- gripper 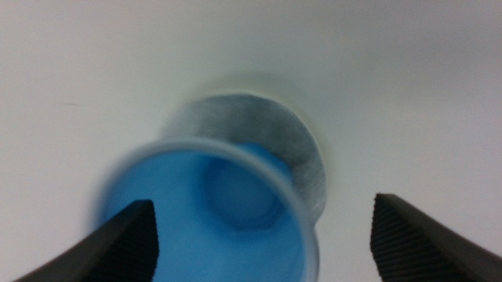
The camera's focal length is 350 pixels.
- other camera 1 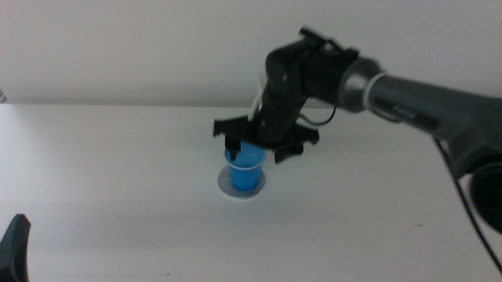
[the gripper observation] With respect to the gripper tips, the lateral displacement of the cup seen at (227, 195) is 0.7 inches to the left.
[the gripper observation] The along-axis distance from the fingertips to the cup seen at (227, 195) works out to 2.1 inches.
